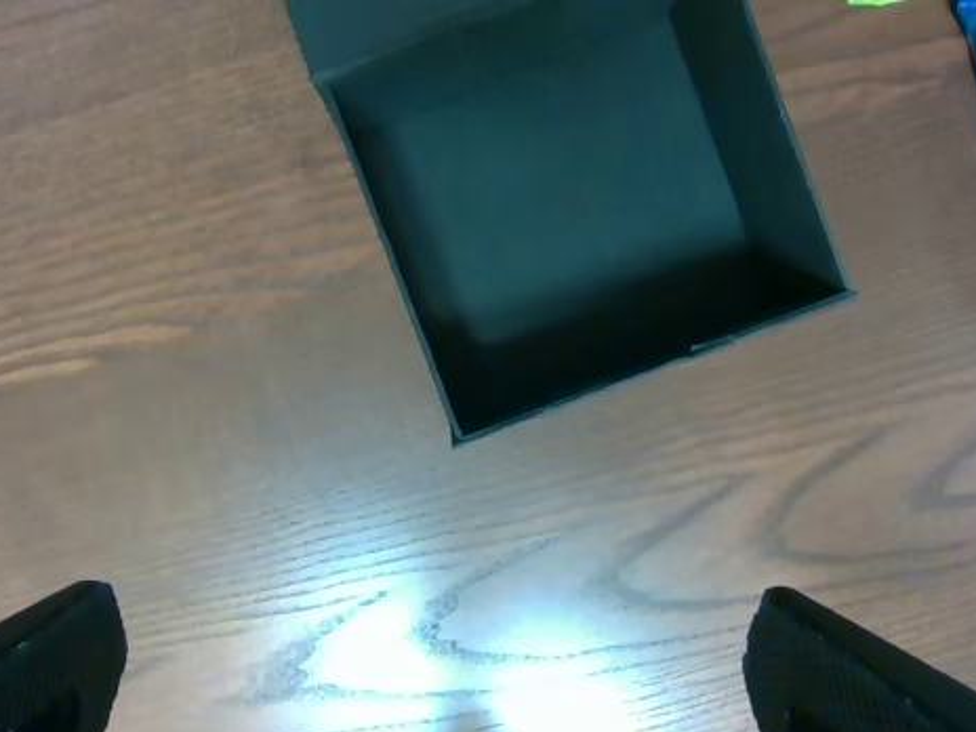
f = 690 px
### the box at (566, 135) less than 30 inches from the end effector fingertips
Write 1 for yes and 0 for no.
1

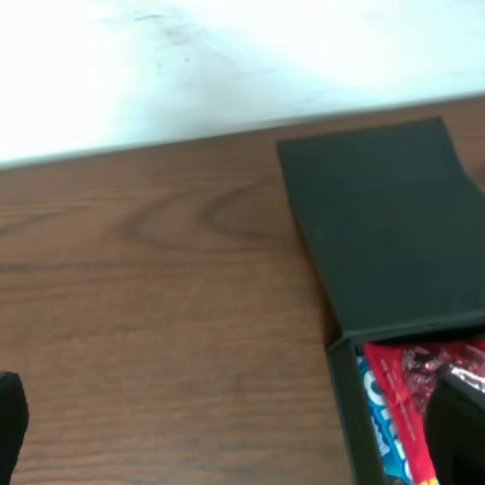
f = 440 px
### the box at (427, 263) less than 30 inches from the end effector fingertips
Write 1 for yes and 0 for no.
1

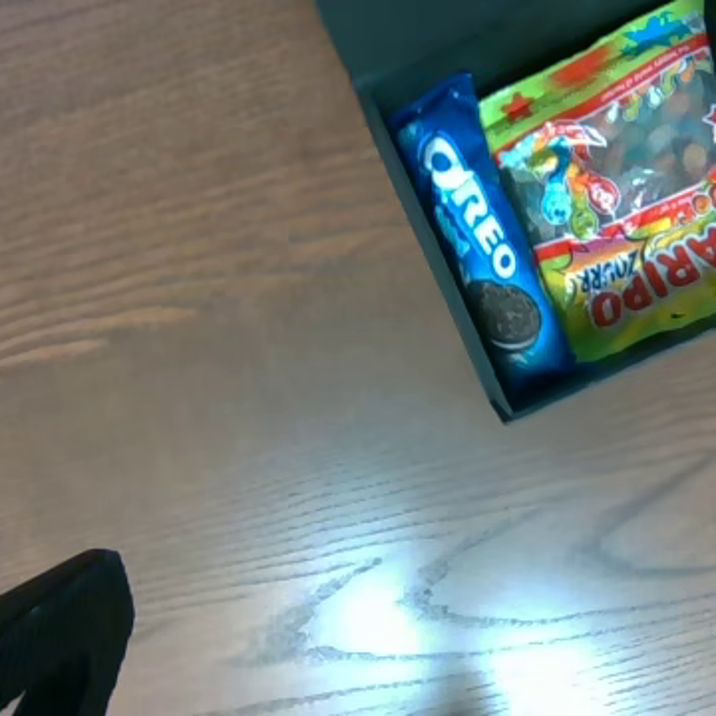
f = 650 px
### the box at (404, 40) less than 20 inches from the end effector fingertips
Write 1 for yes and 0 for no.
1

